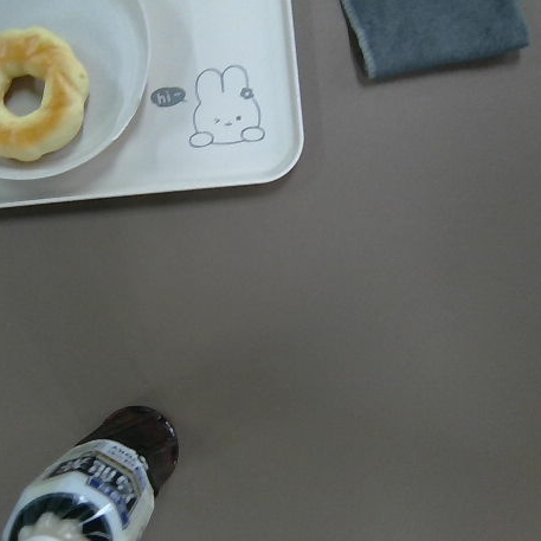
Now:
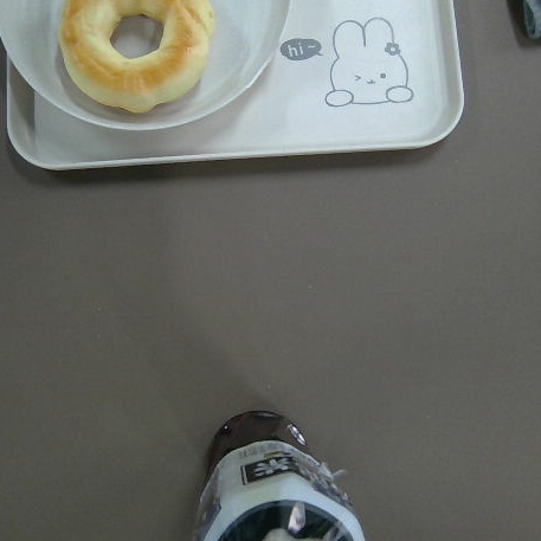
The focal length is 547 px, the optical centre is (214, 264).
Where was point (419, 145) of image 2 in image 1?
[268, 179]
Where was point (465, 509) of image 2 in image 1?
[304, 481]
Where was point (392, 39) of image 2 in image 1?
[246, 85]
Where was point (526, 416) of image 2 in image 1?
[355, 405]
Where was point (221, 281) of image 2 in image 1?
[106, 300]
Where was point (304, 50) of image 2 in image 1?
[171, 97]
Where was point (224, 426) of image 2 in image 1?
[108, 418]
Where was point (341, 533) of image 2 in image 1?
[96, 515]
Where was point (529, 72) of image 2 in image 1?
[366, 109]
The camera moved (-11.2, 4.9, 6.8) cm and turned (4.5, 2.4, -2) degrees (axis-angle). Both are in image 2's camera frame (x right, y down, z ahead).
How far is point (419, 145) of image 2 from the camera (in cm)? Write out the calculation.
Same point in image 1: (268, 179)
Lens distortion: small
With the camera's turn undone = (268, 179) rotated by (-4.5, -2.4, 2) degrees = (247, 224)
Parallax in x = 247 - 419 = -172 px
Pixels from centre = 247 - 214 = 33 px
Depth = (focal length · move right - pixels from centre · move ahead) / parallax = (547 · (-11.2) - 33 · 6.8) / (-172) = (-6126.4 - 224.4) / (-172) = -6350.8 / (-172) = 36.9 cm
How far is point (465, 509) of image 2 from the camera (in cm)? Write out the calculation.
Same point in image 1: (304, 481)
Lens distortion: small
With the camera's turn undone = (304, 481) rotated by (-4.5, -2.4, 2) degrees = (275, 534)
Parallax in x = 275 - 465 = -190 px
Pixels from centre = 275 - 214 = 61 px
Depth = (focal length · move right - pixels from centre · move ahead) / parallax = (547 · (-11.2) - 61 · 6.8) / (-190) = (-6126.4 - 414.8) / (-190) = -6541.2 / (-190) = 34.4 cm
